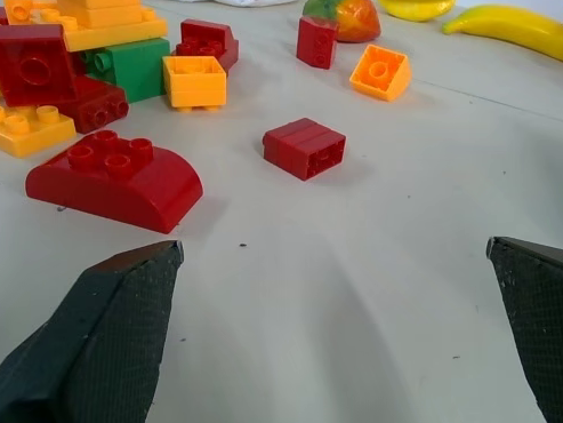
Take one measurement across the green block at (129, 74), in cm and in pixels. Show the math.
Real size ≈ 3.3 cm
Edges: (124, 43), (135, 102)
Size in the image = sqrt((135 - 124)^2 + (102 - 43)^2) = 60 px
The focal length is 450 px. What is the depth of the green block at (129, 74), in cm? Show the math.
Depth = focal length * real size / size in the image = 450 * 3.3 / 60 = 24.8 cm
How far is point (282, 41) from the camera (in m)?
0.411
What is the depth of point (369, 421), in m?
0.125
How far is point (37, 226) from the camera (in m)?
0.172
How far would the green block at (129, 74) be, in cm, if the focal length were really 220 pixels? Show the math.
Depth = focal length * real size / size in the image = 220 * 3.3 / 60 = 12.1 cm
